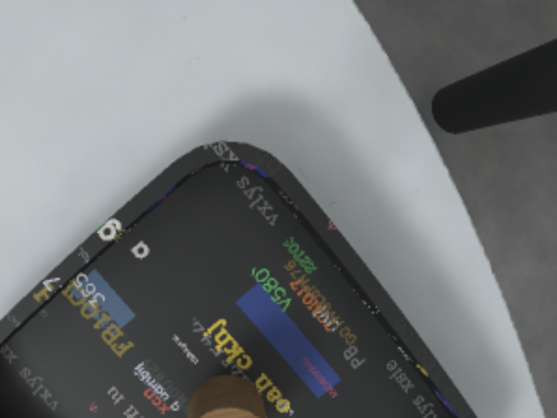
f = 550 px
1. Tell me how far into the scene the tray at (189, 329) sits, measured from the camera.
Approximately 258 millimeters
2. Tell me how far into the scene the surface at (462, 366) sits, measured from the camera.
Approximately 279 millimeters
3. Tell me how far into the scene the surface at (66, 181) sits, measured from the camera.
Approximately 252 millimeters
4. Tell me how far into the scene the surface at (283, 385) sits, measured from the camera.
Approximately 264 millimeters
5. Tell me how far into the scene the surface at (49, 140) sits, measured from the camera.
Approximately 250 millimeters
6. Tell me how far into the scene the surface at (49, 107) sits, measured from the camera.
Approximately 250 millimeters
